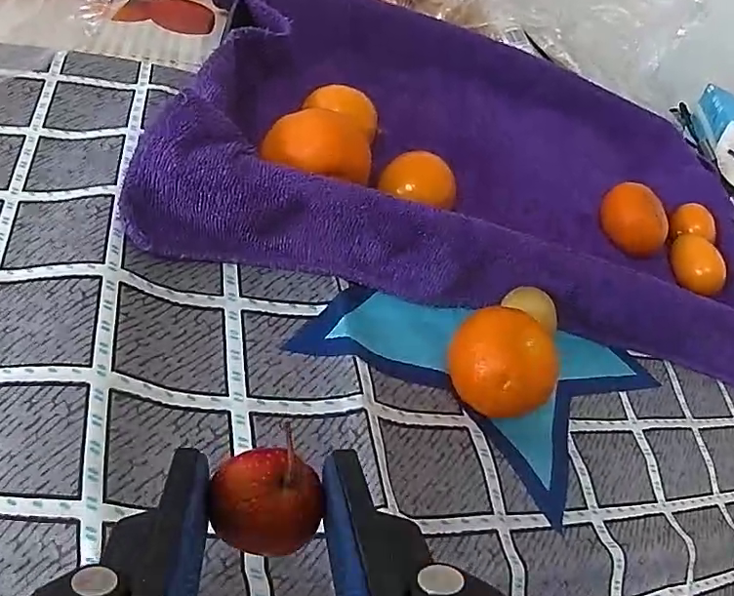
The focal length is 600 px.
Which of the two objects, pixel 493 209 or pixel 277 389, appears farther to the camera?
pixel 493 209

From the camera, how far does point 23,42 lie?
0.236m

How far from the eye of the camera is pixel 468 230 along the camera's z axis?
0.214 m

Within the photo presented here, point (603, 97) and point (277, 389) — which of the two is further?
point (603, 97)

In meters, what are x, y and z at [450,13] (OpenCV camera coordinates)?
(0.065, -0.201, 0.392)

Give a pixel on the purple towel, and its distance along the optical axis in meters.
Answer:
[518,145], 0.345 meters

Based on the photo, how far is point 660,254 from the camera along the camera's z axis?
325 millimetres

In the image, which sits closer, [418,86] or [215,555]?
[215,555]

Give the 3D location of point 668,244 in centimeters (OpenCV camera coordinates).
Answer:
(18.8, -3.3, 33.8)

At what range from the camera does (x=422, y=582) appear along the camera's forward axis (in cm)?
7.9

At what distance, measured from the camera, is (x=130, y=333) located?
0.169m

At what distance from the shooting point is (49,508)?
0.128m

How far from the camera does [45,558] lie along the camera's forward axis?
0.393ft

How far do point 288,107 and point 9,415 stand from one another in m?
0.196

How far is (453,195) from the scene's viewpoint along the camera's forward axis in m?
0.241

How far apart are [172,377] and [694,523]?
21.1cm

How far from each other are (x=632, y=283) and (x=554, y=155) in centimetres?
14.3

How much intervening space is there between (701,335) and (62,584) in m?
0.283

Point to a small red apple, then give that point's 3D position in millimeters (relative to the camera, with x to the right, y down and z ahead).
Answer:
(266, 498), at (-18, 38, 108)
